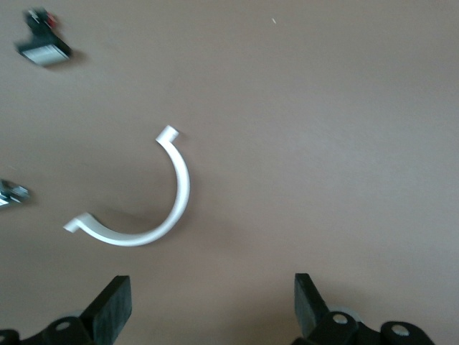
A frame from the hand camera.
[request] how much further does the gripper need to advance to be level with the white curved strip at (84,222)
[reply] 20.0 cm.
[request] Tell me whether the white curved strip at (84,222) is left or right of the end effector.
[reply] Left.
